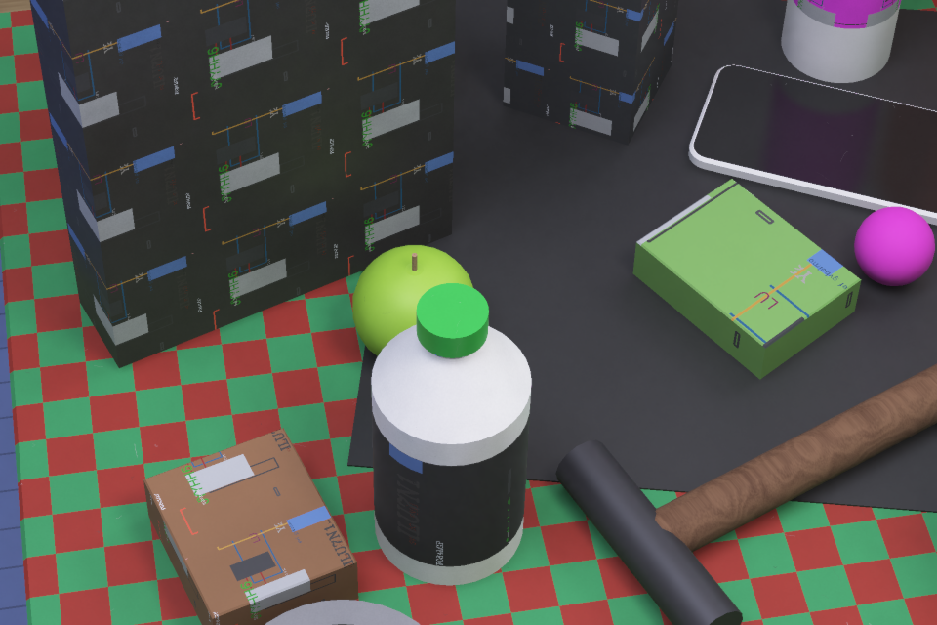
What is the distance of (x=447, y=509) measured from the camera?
1.04 meters

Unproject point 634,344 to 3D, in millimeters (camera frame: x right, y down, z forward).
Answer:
(82, 16, 1181)

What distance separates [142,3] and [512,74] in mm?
305

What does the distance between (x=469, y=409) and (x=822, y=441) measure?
19.7cm

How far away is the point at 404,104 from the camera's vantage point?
3.726 feet

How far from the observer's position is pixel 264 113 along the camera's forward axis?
1090 mm

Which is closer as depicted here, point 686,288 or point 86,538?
point 86,538

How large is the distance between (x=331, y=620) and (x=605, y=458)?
0.496 ft

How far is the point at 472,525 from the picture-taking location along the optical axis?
1.05 m

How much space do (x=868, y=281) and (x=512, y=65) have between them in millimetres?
217

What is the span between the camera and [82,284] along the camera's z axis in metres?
1.17

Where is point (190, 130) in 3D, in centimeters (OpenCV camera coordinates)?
(-12.4, -8.1, 107.4)

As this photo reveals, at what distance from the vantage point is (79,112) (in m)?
1.03

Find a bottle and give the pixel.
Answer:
(450,441)

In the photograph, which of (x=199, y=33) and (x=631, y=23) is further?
(x=631, y=23)

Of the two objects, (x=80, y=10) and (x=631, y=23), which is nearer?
(x=80, y=10)

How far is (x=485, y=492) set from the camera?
3.410 ft

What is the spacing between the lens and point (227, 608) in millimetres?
1043
